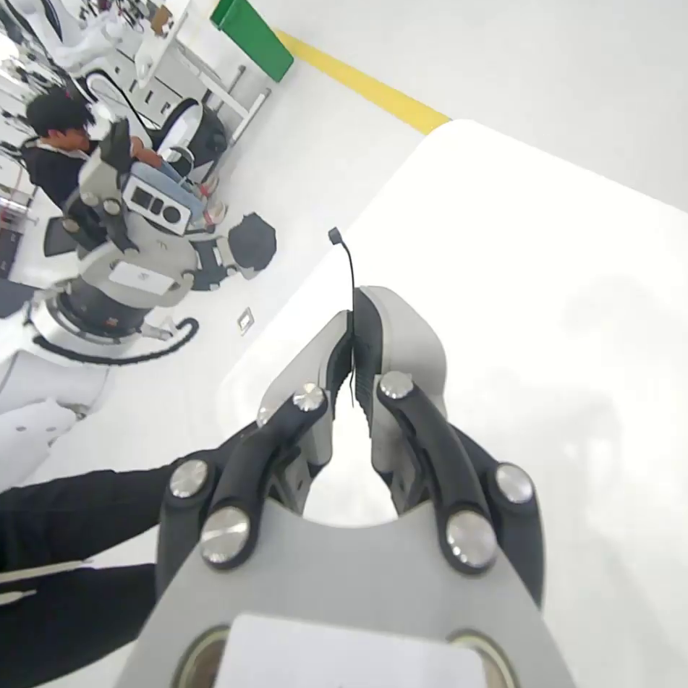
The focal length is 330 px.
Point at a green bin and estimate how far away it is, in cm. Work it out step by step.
Location: (252, 43)
Edge pixels: (240, 48), (265, 21)
Size in pixels = √((265 - 240)² + (48 - 21)²) = 37 px
Real size ≈ 22.0 cm
Depth = focal length × real size / size in pixels = 330 × 22.0 / 37 = 196.2 cm
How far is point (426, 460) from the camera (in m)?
0.07
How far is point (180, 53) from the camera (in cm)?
212.0
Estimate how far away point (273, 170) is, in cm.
200.0
